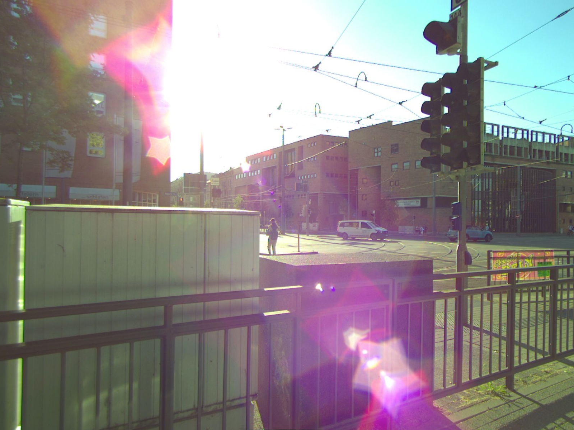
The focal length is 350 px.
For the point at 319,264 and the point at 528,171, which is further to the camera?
the point at 528,171

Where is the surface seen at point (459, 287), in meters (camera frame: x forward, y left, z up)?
(8.56, -4.17, -1.70)

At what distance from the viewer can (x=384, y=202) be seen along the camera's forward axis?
208 feet

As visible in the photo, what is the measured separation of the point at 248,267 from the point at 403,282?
195 inches

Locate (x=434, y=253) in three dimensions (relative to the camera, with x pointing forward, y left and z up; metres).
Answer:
(17.11, -7.15, -1.82)

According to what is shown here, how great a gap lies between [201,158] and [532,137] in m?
70.9

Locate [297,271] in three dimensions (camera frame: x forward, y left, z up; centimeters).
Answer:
(1104, -32, -169)

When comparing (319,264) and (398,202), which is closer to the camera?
(319,264)

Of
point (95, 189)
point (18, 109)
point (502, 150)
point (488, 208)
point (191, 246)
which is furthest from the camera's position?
point (502, 150)

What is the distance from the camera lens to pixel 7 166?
22.8m

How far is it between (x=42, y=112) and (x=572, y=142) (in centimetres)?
9687

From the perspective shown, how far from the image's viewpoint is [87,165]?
25.0 meters

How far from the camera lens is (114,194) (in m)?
25.4

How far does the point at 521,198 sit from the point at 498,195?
493 centimetres

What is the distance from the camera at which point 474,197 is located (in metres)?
65.0

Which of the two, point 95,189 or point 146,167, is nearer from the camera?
point 95,189

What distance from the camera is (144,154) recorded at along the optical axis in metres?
26.8

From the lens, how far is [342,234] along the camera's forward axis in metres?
36.0

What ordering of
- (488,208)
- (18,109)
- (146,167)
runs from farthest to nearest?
(488,208), (146,167), (18,109)

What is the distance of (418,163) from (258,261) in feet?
28.9

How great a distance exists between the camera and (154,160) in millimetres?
27151

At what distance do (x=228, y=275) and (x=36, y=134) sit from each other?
23.7 feet

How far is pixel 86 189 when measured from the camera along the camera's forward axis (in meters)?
24.7
